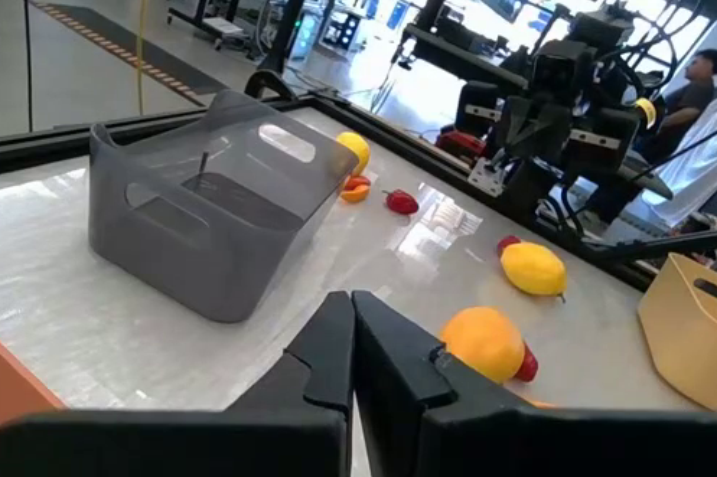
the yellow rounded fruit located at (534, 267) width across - 6.0 centimetres
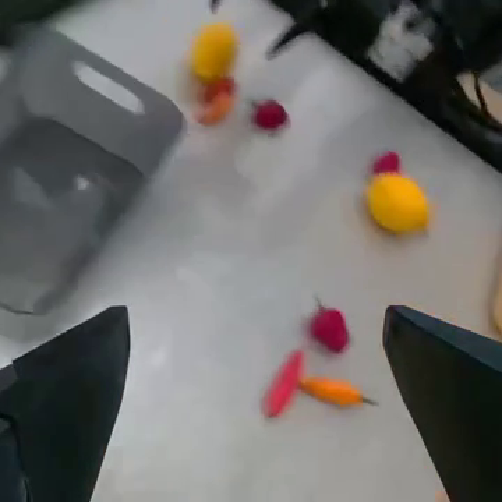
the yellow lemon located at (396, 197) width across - 5.7 centimetres
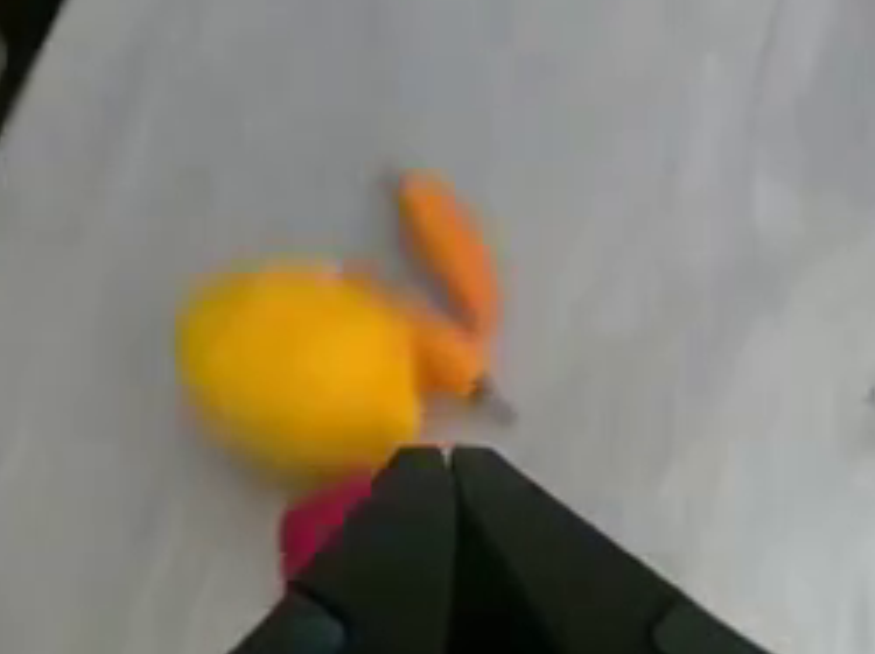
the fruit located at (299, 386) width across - 5.5 centimetres
